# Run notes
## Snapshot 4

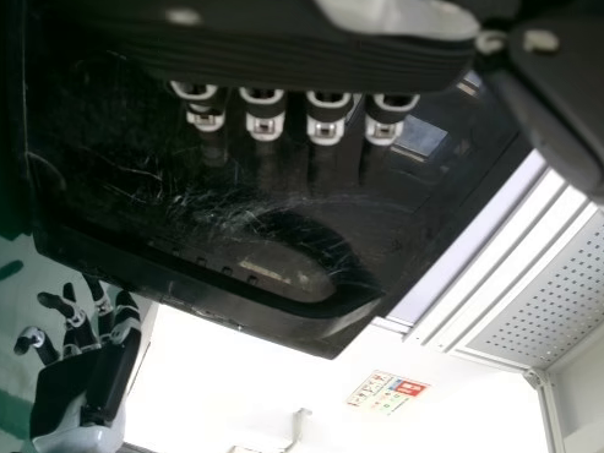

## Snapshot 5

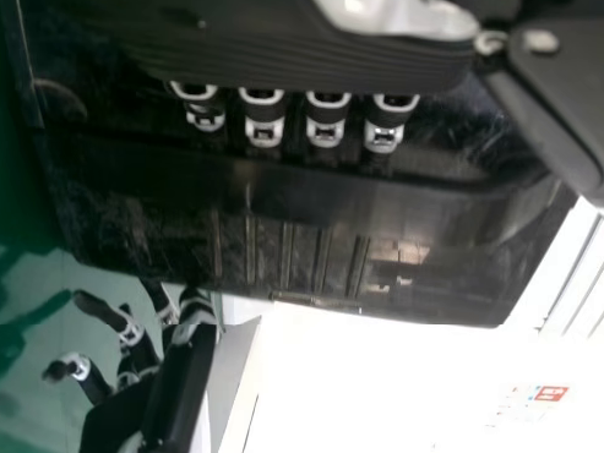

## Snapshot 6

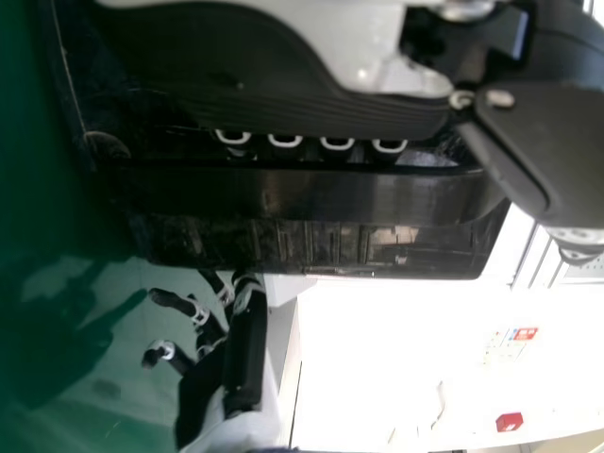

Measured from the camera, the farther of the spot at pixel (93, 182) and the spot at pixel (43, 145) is the spot at pixel (93, 182).
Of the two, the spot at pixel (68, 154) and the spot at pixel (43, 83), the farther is the spot at pixel (68, 154).
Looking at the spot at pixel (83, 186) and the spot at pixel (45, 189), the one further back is the spot at pixel (83, 186).
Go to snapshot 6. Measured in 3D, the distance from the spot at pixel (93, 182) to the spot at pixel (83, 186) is 0.009 m.
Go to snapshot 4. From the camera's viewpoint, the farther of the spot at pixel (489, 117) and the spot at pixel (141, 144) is the spot at pixel (141, 144).
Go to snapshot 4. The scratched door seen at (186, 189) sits 0.237 m from the camera.
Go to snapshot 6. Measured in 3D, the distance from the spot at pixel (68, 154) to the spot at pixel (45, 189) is 0.024 m.
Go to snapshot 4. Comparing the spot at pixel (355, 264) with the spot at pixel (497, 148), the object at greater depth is the spot at pixel (355, 264).
